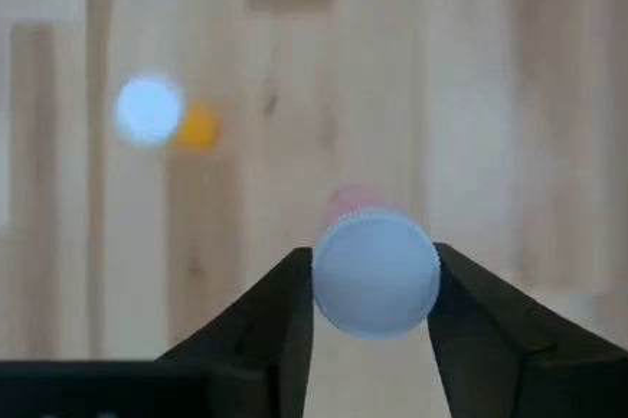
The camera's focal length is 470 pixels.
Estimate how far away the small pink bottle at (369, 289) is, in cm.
9.4
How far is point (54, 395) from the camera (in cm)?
3.5
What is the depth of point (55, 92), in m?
0.25
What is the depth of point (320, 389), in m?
0.23
